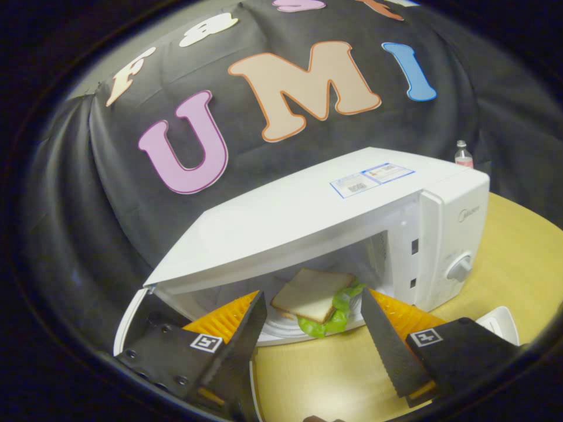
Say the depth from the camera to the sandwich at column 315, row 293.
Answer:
Around 26.9 centimetres.
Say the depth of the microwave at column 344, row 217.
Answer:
Around 14.6 centimetres.
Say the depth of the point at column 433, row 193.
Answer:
Around 11.9 centimetres.
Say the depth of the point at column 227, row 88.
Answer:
Around 38.2 centimetres.
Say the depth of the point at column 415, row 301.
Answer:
Around 20.3 centimetres.
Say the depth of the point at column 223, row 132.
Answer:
Around 44.3 centimetres.
